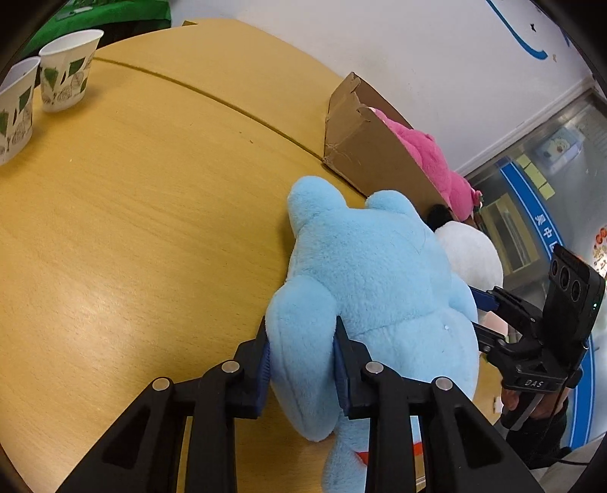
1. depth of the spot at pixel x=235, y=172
0.167 m
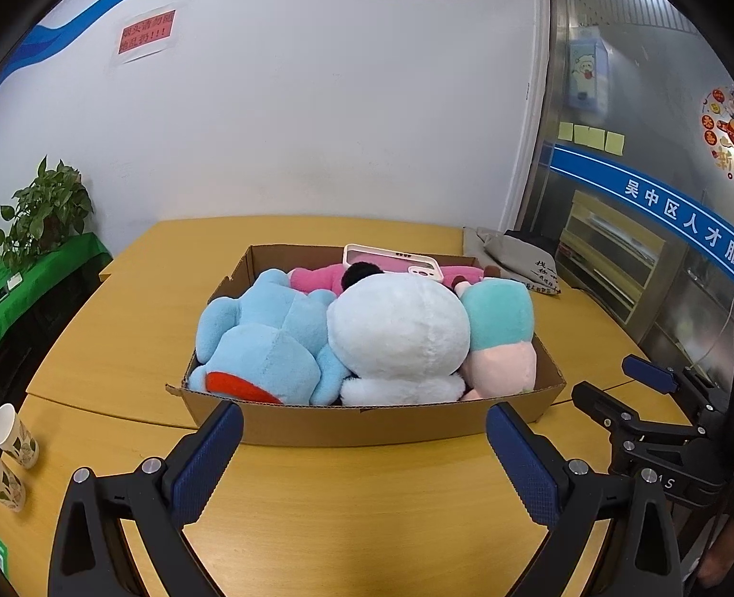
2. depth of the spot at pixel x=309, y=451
0.279 m
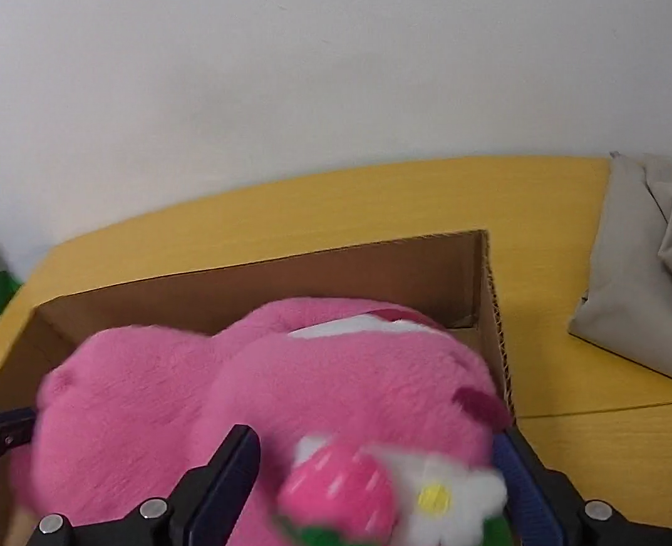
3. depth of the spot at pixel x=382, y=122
0.507 m
